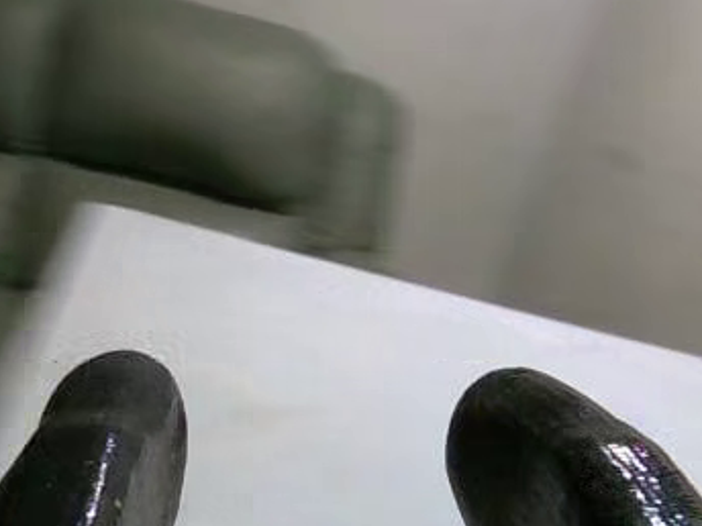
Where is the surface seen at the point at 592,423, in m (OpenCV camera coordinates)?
(0.024, 0.016, 0.083)

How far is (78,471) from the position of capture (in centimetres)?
6.7

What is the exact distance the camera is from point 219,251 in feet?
2.946

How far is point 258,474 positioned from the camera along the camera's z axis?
1.319ft

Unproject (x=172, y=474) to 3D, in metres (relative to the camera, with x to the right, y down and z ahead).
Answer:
(-0.021, 0.024, 0.092)

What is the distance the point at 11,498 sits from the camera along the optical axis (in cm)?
6.5

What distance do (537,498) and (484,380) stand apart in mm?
21

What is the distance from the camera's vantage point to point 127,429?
0.249 ft

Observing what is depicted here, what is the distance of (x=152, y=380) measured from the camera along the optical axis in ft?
0.303

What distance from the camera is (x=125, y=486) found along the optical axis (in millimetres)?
67

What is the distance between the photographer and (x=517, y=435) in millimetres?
89

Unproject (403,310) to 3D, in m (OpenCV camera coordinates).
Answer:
(0.054, 0.052, 0.899)

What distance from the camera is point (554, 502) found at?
7.8 cm
